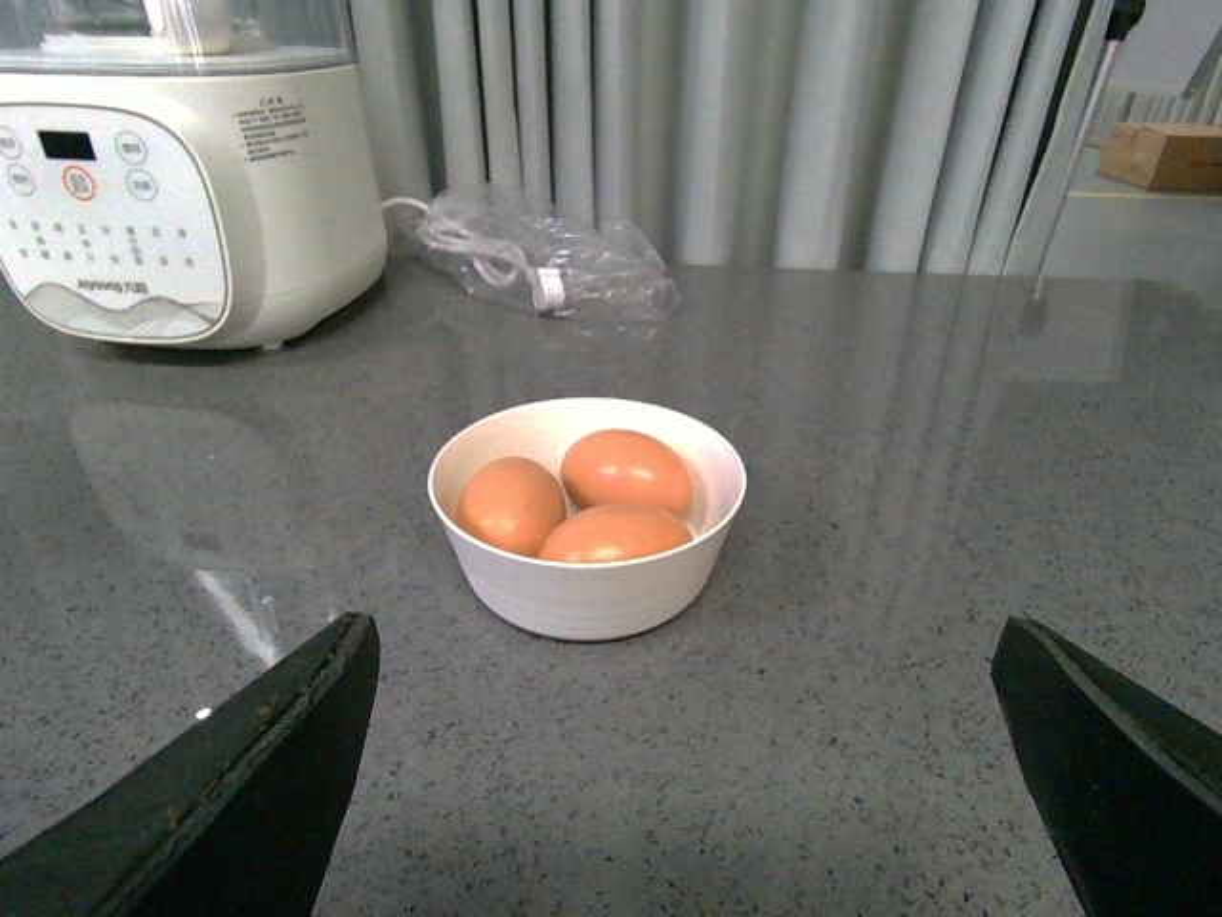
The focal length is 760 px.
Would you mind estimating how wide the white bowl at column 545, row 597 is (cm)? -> 10.8 cm
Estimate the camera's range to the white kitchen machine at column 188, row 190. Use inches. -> 16.1 in
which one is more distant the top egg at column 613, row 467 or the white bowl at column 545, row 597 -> the top egg
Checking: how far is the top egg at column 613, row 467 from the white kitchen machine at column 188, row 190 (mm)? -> 295 mm
